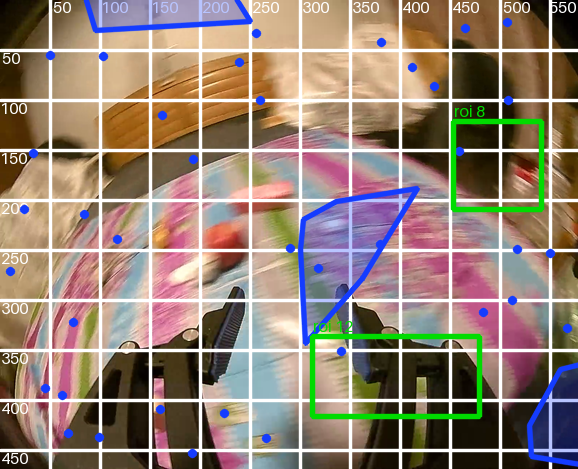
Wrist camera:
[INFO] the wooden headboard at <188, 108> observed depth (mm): 1347
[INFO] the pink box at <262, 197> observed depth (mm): 469
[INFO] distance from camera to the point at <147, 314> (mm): 300
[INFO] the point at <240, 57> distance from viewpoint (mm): 1265
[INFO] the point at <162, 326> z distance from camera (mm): 279
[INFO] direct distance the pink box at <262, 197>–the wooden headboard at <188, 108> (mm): 1448
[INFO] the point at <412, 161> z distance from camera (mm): 525
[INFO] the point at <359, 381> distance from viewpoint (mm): 191
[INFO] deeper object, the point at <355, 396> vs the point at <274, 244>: point at <274, 244>
